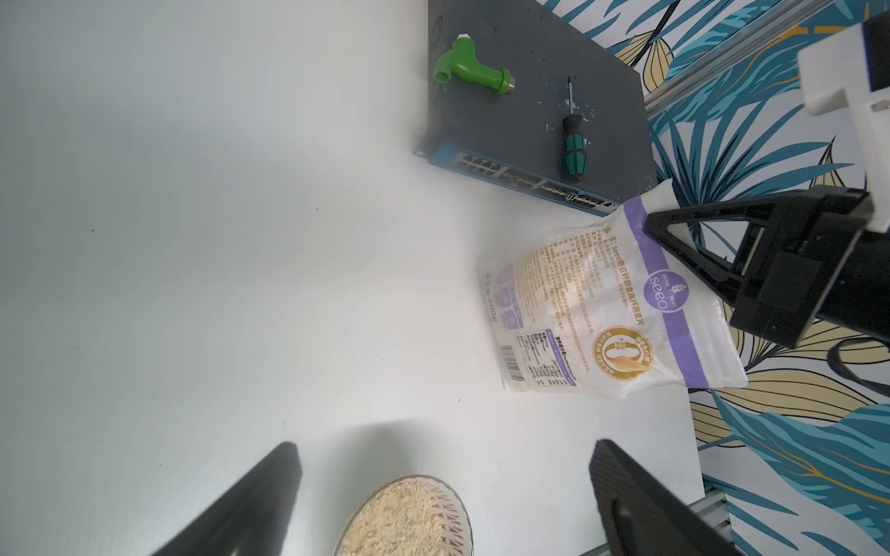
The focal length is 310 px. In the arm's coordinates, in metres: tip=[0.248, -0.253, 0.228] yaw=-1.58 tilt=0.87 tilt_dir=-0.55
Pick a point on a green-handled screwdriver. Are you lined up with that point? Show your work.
Green-handled screwdriver: at (576, 157)
Spot straight below the gripper: (316, 392)
Error right in the picture ~ 0.287 m
Error up in the picture ~ 0.271 m
Picture right, in the arm's axes = (cos(yaw), sin(yaw)) = (cos(-1.58), sin(-1.58)) = (-0.009, -1.000)
Picture up, in the arm's axes = (-sin(yaw), cos(yaw)) = (1.000, -0.009)
Move = error right * picture right + error up * picture up = 0.287 * (-0.009, -1.000) + 0.271 * (1.000, -0.009) = (0.268, -0.289) m
Goal = tip + move = (0.248, -0.253) + (0.268, -0.289) = (0.516, -0.542) m
Length of the move = sqrt(0.268**2 + (-0.289)**2) = 0.394 m
Lined up (within 0.02 m)? 0.394 >= 0.02, so no
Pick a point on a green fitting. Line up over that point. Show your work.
Green fitting: at (459, 62)
Spot straight below the gripper: (316, 392)
Error right in the picture ~ 0.108 m
Error up in the picture ~ 0.329 m
Picture right, in the arm's axes = (cos(yaw), sin(yaw)) = (cos(-1.58), sin(-1.58)) = (-0.009, -1.000)
Picture up, in the arm's axes = (-sin(yaw), cos(yaw)) = (1.000, -0.009)
Move = error right * picture right + error up * picture up = 0.108 * (-0.009, -1.000) + 0.329 * (1.000, -0.009) = (0.328, -0.111) m
Goal = tip + move = (0.248, -0.253) + (0.328, -0.111) = (0.576, -0.364) m
Length of the move = sqrt(0.328**2 + (-0.111)**2) = 0.346 m
Lined up already (within 0.02 m)? 0.346 >= 0.02, so no
